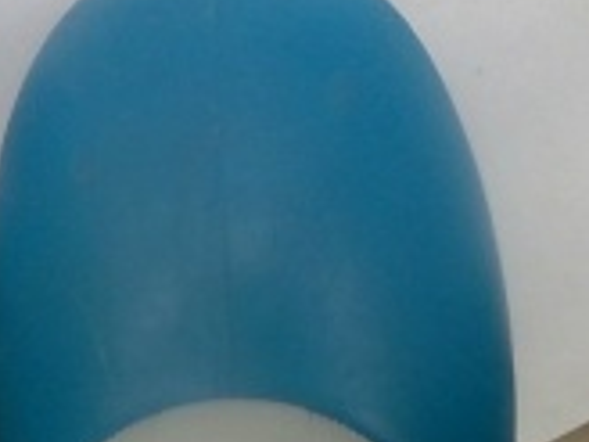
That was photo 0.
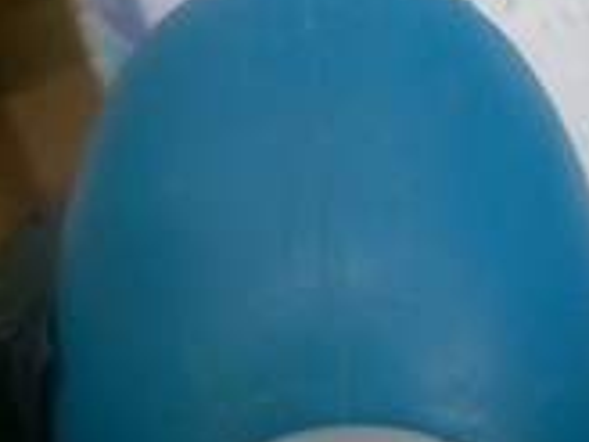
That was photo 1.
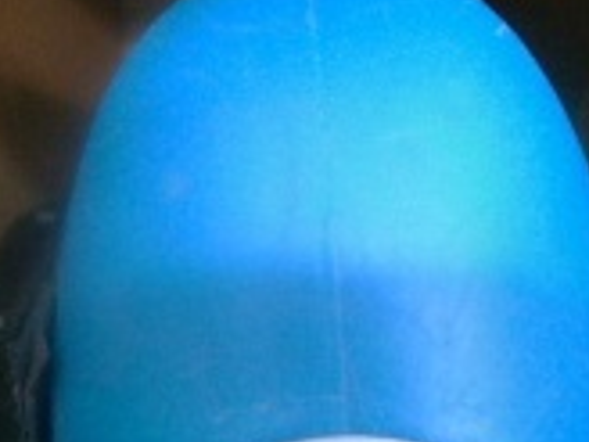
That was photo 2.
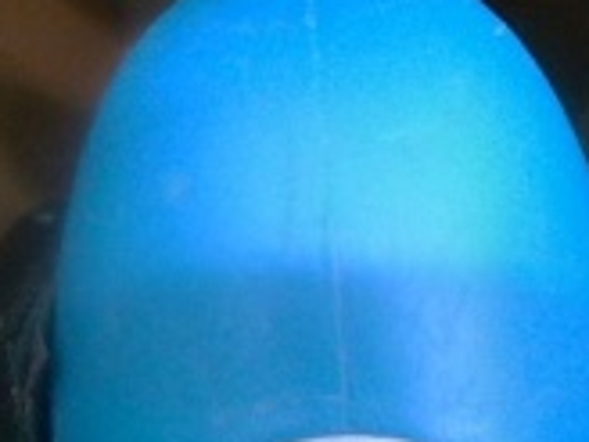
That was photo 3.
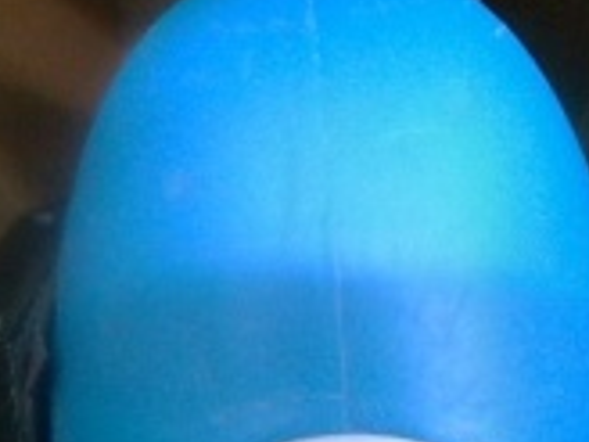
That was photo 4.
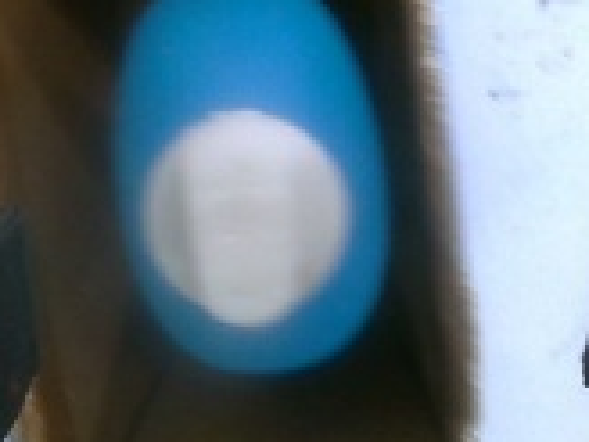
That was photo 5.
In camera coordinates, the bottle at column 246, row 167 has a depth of 14cm.
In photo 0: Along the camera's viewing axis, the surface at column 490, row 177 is 24cm out.
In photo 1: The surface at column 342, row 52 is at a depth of 8cm.
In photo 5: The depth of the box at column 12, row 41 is 19cm.
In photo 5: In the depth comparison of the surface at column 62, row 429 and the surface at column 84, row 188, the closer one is the surface at column 62, row 429.
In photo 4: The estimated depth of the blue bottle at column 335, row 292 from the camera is 7cm.
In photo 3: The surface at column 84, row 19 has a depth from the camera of 18cm.
